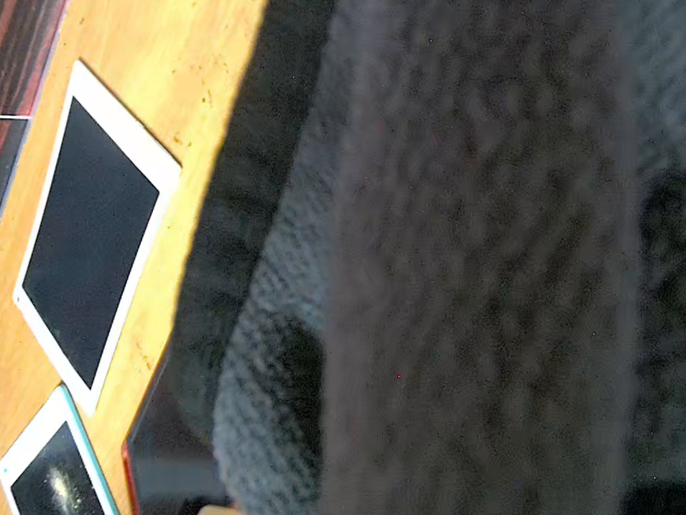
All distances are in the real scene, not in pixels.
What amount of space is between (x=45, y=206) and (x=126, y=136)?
0.480 ft

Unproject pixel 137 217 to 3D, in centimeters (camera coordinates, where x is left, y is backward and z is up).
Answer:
(15.9, -40.6, 3.2)

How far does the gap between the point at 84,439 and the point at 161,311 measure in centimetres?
17.6

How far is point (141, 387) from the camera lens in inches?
17.03

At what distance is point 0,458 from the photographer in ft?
2.014

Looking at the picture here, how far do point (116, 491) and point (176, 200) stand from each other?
258 mm

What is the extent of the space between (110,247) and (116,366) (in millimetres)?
95

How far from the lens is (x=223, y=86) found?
33.3 centimetres

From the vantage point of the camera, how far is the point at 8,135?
0.531 metres

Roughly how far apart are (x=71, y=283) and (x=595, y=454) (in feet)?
1.663

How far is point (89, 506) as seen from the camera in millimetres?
505

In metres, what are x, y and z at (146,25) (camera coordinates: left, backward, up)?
(0.145, -0.372, 0.164)

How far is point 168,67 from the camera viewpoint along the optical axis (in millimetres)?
364

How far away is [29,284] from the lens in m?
0.527

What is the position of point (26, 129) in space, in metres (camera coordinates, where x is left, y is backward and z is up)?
(0.315, -0.528, 0.125)

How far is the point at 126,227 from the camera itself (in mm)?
416

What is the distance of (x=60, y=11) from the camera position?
45.4 cm
